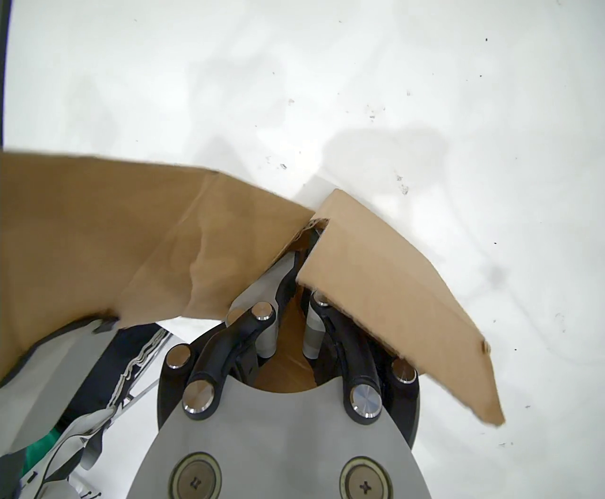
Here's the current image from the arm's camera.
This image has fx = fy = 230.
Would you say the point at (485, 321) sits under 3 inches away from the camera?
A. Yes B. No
B
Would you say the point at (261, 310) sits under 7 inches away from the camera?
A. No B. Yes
B
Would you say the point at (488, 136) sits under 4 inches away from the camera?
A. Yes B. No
B
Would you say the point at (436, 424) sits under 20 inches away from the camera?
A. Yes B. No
A
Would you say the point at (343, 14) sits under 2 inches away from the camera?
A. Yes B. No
B
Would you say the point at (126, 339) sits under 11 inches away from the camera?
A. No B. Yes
A
